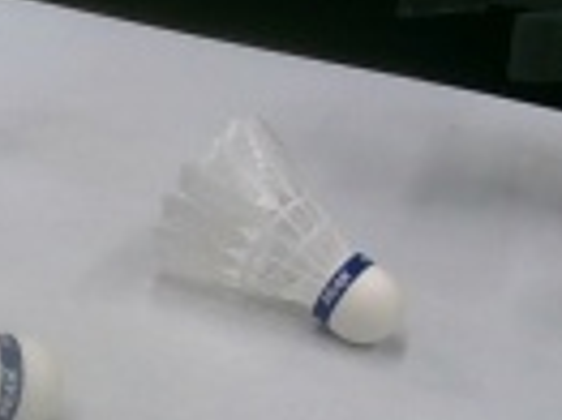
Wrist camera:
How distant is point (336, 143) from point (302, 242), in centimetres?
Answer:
They're about 20.0 centimetres apart.
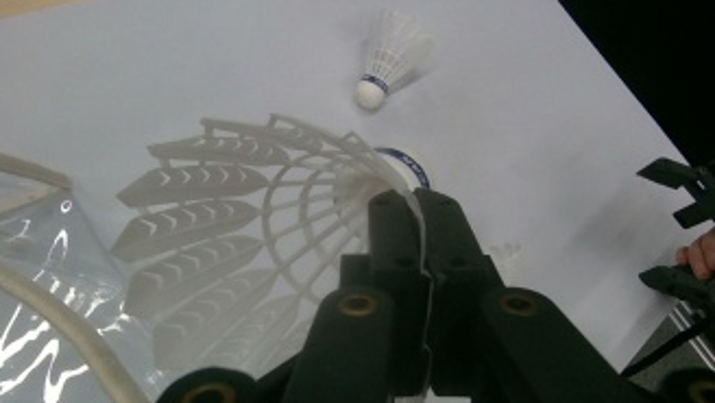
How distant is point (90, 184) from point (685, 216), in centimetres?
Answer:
They're about 47.2 centimetres apart.
